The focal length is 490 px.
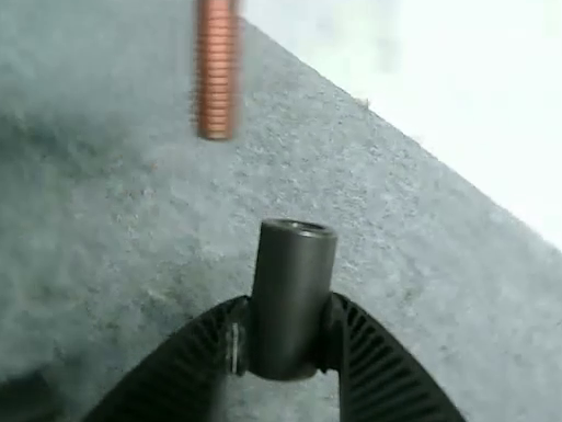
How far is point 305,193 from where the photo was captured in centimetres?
33.7

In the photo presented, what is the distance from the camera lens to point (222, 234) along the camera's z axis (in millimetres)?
274

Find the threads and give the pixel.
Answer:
(218,72)

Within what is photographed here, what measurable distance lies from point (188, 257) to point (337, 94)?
0.29m

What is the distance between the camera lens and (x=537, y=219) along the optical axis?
1.411 feet

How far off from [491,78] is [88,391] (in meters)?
0.38

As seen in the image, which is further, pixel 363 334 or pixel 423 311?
pixel 423 311

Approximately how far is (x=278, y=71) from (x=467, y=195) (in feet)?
0.69

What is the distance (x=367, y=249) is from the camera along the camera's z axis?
1.041 ft

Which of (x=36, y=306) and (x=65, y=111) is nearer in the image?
(x=36, y=306)

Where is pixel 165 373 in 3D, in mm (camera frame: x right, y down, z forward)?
(-22, 31, 96)

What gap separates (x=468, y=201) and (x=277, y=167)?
0.18 metres

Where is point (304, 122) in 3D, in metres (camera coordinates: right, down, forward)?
(0.019, -0.075, 0.415)

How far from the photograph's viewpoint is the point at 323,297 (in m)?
0.12

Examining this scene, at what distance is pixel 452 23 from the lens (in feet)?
1.37

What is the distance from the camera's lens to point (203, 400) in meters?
0.09

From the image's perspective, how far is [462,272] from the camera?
1.116 ft

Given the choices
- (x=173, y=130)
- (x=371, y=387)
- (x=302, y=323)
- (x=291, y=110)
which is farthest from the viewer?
(x=291, y=110)
